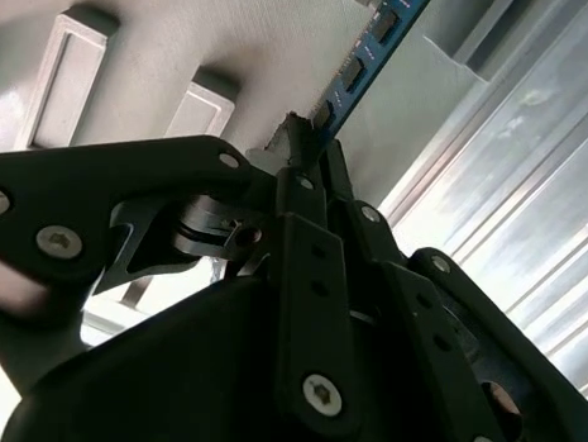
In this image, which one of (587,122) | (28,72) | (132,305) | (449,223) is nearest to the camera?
(28,72)

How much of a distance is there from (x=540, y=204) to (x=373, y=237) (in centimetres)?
12.9

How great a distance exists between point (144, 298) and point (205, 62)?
12.6cm

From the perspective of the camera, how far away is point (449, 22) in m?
0.165

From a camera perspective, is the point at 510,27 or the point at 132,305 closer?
the point at 510,27

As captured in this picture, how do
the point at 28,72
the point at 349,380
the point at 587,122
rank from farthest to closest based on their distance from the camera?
1. the point at 587,122
2. the point at 28,72
3. the point at 349,380

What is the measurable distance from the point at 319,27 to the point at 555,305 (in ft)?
0.584

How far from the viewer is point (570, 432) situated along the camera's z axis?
9.0cm

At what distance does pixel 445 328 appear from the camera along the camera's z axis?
9.3 centimetres

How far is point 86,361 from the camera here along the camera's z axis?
0.210 ft

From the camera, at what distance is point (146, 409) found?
0.203 ft

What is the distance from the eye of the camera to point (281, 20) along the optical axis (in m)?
0.166

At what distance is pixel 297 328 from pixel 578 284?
0.698 ft

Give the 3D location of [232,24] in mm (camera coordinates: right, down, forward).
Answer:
(-21, -67, 167)

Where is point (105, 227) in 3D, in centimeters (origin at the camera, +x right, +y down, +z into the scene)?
(-3.1, 0.1, 8.2)

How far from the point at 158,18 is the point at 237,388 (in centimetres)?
13.7

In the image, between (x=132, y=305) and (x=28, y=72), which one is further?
(x=132, y=305)

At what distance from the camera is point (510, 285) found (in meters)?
0.242

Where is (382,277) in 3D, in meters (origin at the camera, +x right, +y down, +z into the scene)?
(0.018, 0.011, 0.103)

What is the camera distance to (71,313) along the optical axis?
0.242 ft

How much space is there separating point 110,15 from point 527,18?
0.437ft

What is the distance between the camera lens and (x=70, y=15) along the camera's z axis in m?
0.154

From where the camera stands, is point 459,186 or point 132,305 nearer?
point 459,186
